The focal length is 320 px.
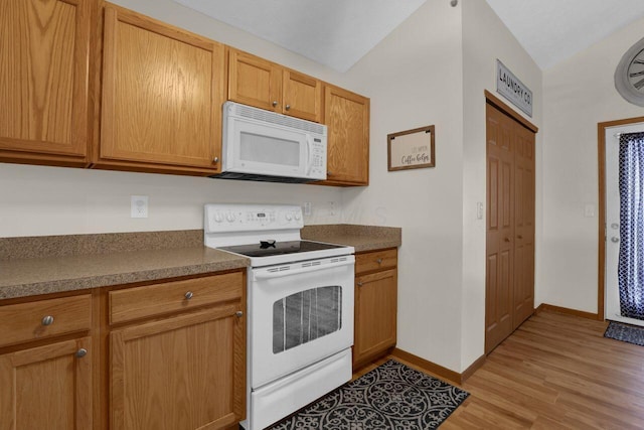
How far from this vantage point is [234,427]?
1.61 metres

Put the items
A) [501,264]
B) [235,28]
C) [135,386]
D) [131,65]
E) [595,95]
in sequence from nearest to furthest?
1. [135,386]
2. [131,65]
3. [235,28]
4. [501,264]
5. [595,95]

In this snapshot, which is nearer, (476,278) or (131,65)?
(131,65)

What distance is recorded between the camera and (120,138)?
1.48 metres

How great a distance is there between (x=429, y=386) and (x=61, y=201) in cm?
235

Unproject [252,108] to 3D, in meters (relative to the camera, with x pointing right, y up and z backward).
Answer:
(-0.42, 0.63, -1.88)

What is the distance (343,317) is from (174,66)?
170 cm

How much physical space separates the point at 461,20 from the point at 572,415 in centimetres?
241

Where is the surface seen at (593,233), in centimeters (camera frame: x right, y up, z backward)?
(275, -18, -320)

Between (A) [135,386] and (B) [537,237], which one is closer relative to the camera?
(A) [135,386]

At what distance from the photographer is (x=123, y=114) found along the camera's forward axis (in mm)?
1488

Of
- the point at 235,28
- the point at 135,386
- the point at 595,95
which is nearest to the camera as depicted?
the point at 135,386

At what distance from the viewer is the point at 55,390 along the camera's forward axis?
3.61 feet

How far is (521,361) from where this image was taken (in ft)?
7.69

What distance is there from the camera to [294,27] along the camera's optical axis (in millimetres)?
2270

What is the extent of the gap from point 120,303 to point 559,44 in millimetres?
4104

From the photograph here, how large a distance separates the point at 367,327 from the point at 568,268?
2614mm

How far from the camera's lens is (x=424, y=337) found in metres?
2.25

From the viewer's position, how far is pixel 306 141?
84.6 inches

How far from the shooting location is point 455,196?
6.75 ft

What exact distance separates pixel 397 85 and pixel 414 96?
198mm

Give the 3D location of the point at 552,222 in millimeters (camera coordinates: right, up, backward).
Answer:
(2534, -77, -3469)

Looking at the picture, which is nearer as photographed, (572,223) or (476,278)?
(476,278)
